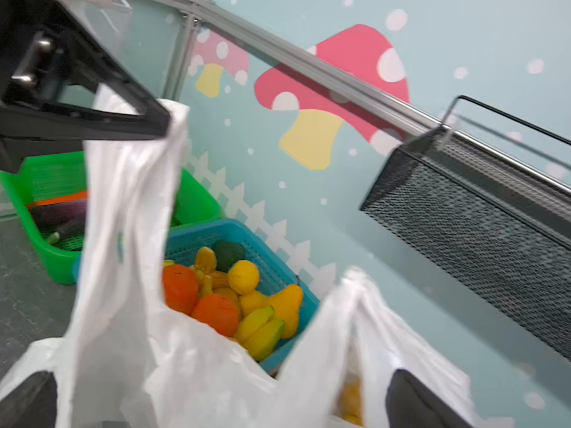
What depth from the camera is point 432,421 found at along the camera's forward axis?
8.4cm

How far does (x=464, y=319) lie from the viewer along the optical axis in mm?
571

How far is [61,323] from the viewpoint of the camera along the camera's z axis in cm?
47.3

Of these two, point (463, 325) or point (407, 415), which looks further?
point (463, 325)

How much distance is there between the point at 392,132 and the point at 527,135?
15.9 cm

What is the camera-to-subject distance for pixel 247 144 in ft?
2.36

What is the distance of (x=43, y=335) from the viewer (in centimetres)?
44.7

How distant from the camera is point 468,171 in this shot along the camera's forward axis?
501mm

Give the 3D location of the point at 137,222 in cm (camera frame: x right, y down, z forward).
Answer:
(-8.4, 0.4, 18.5)

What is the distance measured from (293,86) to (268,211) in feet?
0.76

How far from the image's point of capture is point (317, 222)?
0.67m

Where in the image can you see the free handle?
(351,309)

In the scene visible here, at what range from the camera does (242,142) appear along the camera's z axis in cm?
72.2

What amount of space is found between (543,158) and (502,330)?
0.22 meters

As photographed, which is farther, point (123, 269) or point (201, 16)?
point (201, 16)

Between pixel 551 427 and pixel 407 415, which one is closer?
pixel 407 415

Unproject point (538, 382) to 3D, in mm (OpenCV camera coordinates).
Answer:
(319, 204, 539)

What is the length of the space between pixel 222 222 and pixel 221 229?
0.01 meters
